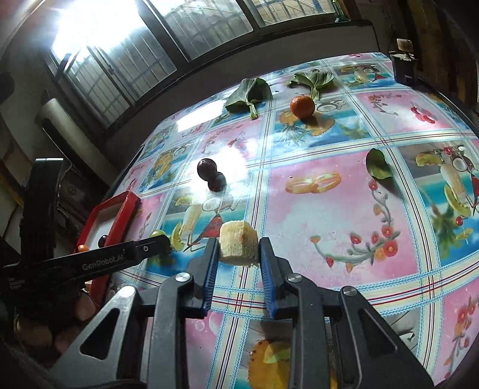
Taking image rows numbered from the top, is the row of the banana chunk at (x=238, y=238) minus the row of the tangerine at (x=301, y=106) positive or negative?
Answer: positive
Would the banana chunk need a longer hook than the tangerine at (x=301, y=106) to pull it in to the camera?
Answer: no
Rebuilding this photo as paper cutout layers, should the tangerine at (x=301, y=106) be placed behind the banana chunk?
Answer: yes
